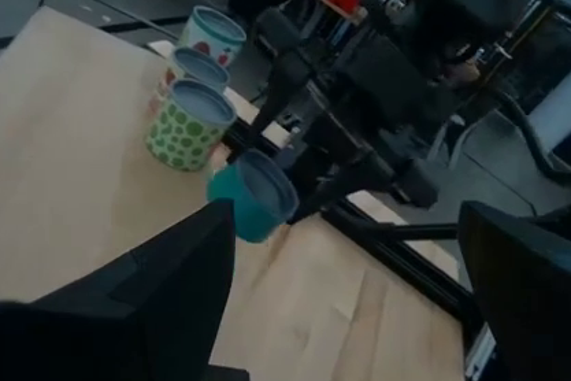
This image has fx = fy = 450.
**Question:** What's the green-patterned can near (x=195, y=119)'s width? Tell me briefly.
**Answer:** The estimated width of the green-patterned can near (x=195, y=119) is 5.6 cm.

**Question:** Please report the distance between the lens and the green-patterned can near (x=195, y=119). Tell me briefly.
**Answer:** In this image, the depth of the green-patterned can near (x=195, y=119) is roughly 37.4 cm.

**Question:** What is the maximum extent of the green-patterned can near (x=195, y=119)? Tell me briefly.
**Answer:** The longest side of the green-patterned can near (x=195, y=119) is approximately 8.1 cm.

